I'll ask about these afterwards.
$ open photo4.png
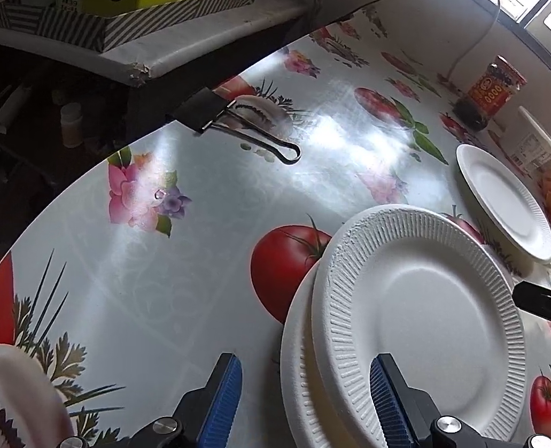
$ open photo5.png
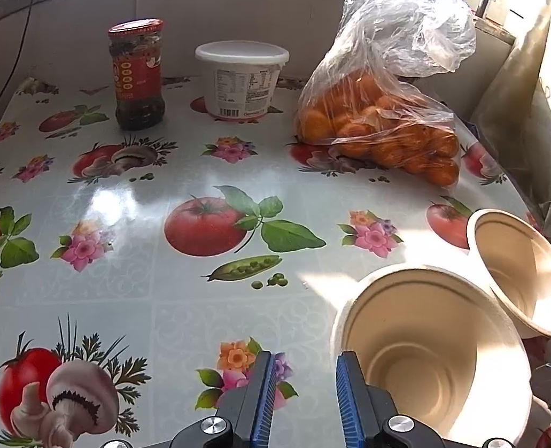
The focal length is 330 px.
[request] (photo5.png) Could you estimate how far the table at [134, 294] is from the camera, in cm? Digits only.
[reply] 21.5
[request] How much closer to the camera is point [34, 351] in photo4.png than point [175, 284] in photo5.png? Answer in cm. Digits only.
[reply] 14.5
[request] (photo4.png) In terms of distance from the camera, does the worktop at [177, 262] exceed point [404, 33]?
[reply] no
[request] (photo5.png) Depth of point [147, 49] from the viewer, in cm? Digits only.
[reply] 32.1
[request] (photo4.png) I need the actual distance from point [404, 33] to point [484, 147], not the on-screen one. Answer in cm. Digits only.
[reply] 30.7
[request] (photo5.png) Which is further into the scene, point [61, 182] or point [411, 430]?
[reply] point [61, 182]
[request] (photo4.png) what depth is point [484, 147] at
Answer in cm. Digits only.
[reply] 44.1
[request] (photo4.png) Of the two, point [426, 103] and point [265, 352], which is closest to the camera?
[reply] point [265, 352]
